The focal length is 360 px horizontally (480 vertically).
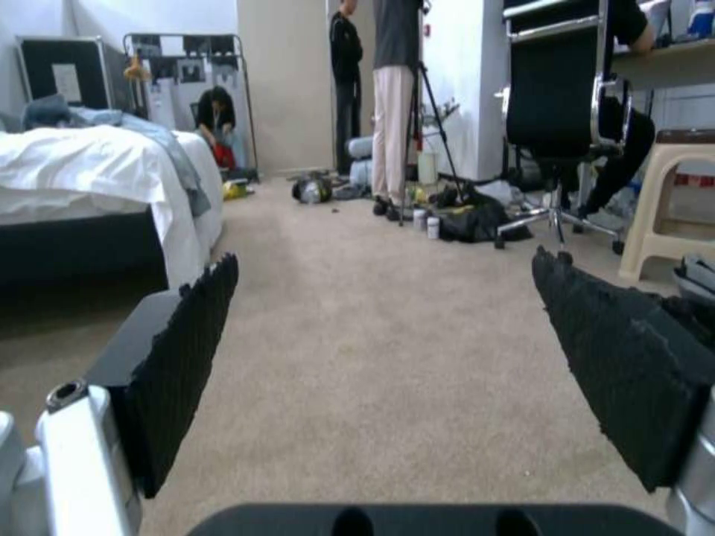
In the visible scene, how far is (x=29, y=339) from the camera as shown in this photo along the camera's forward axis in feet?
4.42

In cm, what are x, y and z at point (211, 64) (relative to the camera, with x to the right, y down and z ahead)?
(-196.0, -200.2, 480.5)

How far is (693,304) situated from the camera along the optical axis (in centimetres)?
120.6

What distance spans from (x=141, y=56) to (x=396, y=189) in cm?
391.0

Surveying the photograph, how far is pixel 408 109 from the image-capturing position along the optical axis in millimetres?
2571

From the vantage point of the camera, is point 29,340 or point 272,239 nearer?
point 29,340

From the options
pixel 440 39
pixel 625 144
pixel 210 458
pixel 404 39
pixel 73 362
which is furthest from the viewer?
pixel 440 39

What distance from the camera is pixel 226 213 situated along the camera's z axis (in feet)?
10.71

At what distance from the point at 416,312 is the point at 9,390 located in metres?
1.34

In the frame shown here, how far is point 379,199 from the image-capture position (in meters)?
2.89

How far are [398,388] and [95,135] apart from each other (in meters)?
1.30

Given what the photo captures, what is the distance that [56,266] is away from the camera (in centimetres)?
133.9

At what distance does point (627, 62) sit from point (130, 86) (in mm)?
5231

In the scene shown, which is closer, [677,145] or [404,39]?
[677,145]

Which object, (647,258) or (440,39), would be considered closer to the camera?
(647,258)

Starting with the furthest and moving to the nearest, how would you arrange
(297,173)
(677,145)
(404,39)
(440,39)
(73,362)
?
1. (297,173)
2. (440,39)
3. (404,39)
4. (677,145)
5. (73,362)

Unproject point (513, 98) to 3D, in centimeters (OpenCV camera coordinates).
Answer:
(80.9, -65.7, 190.5)

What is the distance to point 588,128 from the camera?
66.34 inches

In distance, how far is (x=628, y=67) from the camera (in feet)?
6.57

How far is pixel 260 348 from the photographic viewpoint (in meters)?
1.24

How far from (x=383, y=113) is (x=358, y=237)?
77.1 centimetres

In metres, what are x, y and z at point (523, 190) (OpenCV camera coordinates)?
(1.492, -0.505, 3.288)

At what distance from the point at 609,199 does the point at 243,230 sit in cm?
244.9
